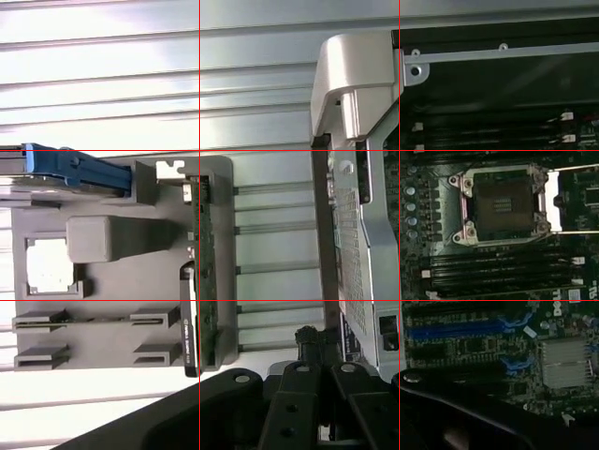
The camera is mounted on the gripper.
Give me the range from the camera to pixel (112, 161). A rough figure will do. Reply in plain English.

Approximately 359mm.

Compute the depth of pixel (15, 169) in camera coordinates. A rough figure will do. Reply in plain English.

212mm.

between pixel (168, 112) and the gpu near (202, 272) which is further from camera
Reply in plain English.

It's pixel (168, 112).

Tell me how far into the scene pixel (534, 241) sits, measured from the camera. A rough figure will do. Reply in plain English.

Depth: 354mm.

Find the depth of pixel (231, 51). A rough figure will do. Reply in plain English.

Approximately 367mm.

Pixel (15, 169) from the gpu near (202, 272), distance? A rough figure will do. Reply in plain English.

Roughly 141mm in a straight line.

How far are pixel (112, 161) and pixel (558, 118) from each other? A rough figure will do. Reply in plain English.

About 429mm apart.

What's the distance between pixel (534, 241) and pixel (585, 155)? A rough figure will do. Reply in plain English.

Roughly 98mm in a straight line.

